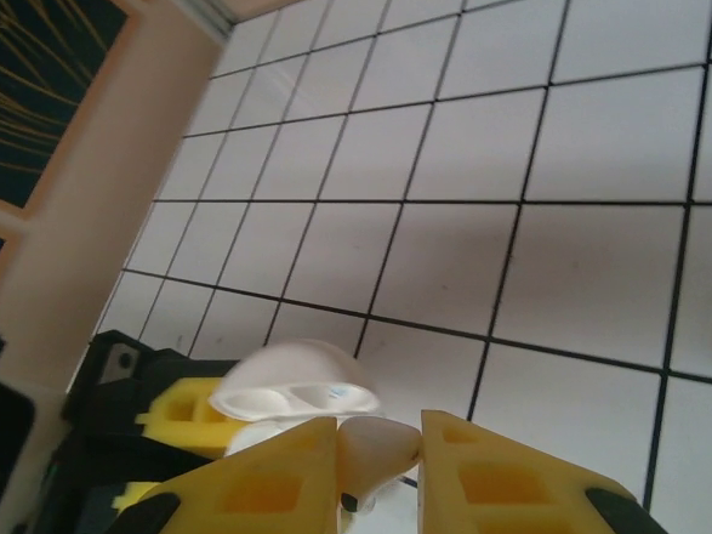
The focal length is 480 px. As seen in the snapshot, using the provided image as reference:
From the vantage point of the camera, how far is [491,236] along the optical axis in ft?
1.11

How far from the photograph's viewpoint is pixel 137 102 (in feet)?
2.28

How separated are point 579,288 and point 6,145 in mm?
653

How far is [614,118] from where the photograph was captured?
0.32m

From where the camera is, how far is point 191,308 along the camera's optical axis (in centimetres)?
51.0

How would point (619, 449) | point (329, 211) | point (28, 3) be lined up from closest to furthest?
point (619, 449) < point (329, 211) < point (28, 3)

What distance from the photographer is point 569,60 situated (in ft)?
1.17

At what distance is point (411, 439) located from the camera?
0.294 feet

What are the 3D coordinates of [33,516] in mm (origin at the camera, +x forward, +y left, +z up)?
(147, 98, -76)

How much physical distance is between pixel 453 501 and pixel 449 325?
275mm

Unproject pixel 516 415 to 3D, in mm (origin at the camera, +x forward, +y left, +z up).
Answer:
(282, -95, -88)

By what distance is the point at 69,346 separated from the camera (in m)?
0.65

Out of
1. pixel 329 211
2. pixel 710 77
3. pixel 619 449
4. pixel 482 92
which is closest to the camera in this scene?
pixel 619 449

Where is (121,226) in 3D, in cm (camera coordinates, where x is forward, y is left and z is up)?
(68.7, 33.3, 5.8)

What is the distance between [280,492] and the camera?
0.07m

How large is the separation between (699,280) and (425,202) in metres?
0.19

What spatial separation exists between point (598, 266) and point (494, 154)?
12.2cm

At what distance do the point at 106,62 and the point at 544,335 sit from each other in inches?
26.49

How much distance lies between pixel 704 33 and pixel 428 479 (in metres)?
0.37

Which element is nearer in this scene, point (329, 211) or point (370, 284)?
point (370, 284)

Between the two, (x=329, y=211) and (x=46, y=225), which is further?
(x=46, y=225)

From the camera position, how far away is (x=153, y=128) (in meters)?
0.71

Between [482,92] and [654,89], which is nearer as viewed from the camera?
[654,89]
